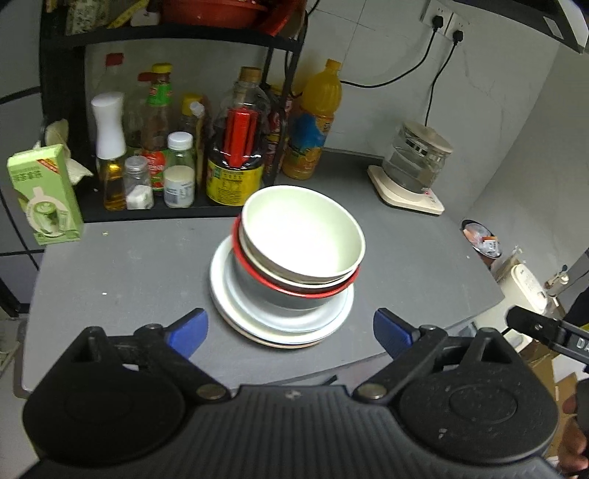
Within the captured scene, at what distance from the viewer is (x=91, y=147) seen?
0.447 metres

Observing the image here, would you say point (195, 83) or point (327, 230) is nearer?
point (327, 230)

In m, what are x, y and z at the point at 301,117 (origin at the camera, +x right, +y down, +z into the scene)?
(0.020, -0.264, 0.535)

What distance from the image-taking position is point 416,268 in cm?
52.9

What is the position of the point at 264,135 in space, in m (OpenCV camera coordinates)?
(-0.045, -0.179, 0.427)

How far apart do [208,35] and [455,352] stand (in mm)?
402

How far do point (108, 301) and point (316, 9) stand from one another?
2.121 ft

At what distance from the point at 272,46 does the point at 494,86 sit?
33.61 inches

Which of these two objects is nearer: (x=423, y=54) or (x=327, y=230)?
(x=327, y=230)

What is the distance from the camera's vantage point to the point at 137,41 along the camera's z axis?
0.353 meters

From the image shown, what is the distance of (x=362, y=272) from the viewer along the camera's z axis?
0.480m

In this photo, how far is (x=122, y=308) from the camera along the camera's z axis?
1.028ft

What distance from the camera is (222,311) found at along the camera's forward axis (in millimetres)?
322

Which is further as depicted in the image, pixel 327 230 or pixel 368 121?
pixel 368 121

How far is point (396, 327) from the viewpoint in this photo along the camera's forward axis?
10.9cm

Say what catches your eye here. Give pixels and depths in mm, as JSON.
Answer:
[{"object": "shiny metal bowl", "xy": [279, 296], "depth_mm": 299}]

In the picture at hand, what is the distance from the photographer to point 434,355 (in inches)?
2.99

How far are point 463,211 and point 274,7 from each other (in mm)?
1248
